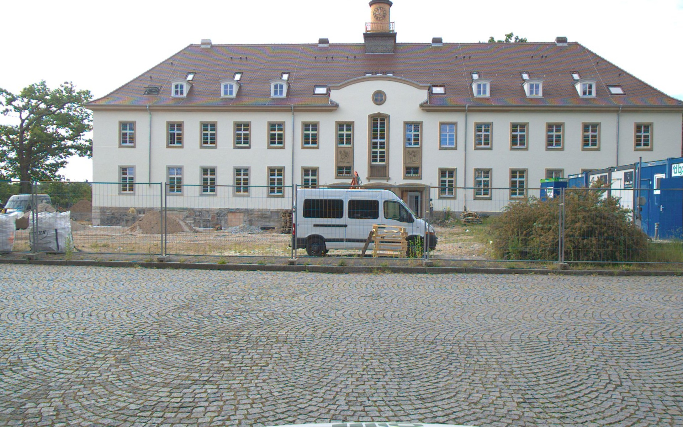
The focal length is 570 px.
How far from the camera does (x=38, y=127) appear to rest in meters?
71.9

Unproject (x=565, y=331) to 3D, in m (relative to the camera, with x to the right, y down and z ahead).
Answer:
(2.71, 1.43, 7.14)

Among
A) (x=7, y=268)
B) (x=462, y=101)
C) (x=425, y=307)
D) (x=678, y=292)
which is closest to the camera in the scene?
(x=425, y=307)

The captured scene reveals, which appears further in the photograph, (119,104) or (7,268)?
(119,104)

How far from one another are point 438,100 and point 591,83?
13.1 metres

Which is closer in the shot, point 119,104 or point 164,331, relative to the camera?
point 164,331

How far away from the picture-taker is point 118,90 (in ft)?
171

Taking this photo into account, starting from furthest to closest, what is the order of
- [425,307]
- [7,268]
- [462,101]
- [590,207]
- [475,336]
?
[462,101]
[590,207]
[7,268]
[425,307]
[475,336]

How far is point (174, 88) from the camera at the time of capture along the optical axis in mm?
51029

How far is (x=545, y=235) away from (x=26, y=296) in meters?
12.7

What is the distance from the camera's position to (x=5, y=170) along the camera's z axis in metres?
74.6

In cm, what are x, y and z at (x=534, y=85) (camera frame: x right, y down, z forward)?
(1611, -1020, 4927)

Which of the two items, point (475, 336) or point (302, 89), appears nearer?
point (475, 336)

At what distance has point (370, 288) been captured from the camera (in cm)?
1072

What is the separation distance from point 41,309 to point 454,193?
4266 centimetres

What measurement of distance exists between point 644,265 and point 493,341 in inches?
434

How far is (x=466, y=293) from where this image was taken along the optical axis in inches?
409

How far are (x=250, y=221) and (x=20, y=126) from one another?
44.9m

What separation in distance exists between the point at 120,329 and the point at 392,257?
39.5ft

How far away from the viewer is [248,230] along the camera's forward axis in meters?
41.3

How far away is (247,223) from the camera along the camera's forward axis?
163 feet

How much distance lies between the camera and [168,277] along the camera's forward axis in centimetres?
1238

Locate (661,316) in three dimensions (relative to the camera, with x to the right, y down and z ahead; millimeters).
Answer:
(4526, 1462, 8276)
